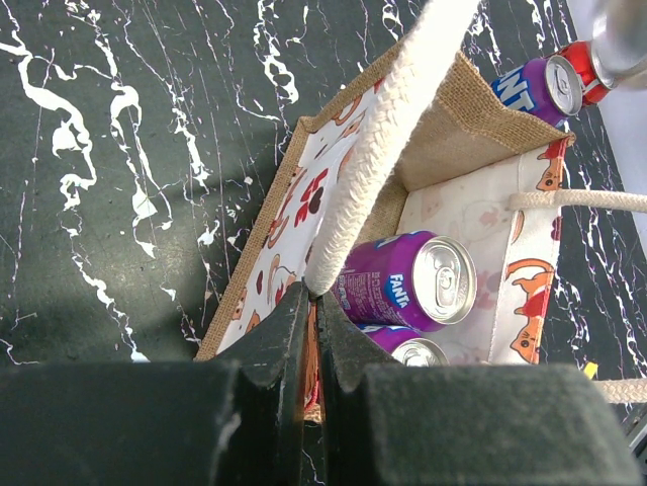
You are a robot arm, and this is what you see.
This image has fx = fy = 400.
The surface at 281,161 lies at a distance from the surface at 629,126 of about 61.8 centimeters.
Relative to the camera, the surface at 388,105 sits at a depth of 8.3 centimeters.
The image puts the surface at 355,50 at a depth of 37.8 centimeters.
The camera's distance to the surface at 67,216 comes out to 24.5 centimeters.
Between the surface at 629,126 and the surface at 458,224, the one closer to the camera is the surface at 458,224.
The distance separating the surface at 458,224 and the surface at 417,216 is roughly 5.4 centimeters.
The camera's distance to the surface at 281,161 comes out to 32.4 centimeters.
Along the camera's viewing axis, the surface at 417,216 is 34.9 centimeters out.
